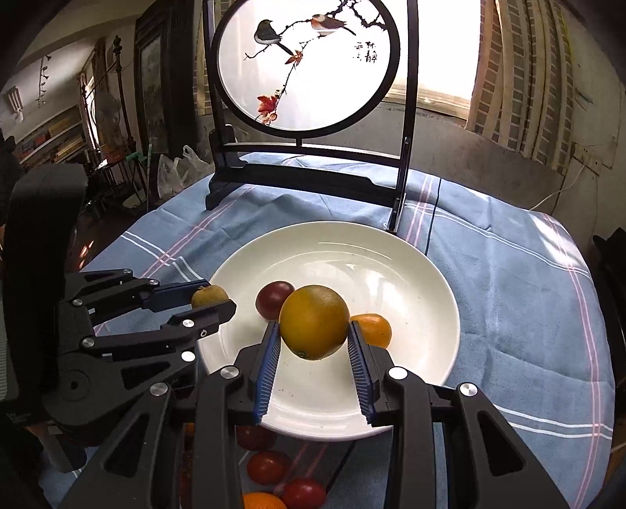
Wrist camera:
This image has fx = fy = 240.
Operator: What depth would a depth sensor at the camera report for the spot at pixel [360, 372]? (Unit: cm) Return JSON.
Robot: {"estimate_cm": 8.4}
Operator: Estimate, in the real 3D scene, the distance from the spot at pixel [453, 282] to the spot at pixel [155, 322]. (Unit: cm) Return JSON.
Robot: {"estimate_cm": 37.1}
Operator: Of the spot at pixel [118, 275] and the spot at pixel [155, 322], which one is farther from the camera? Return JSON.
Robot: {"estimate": "spot at pixel [155, 322]"}
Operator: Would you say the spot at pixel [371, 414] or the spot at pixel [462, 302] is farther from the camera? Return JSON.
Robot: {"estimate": "spot at pixel [462, 302]"}
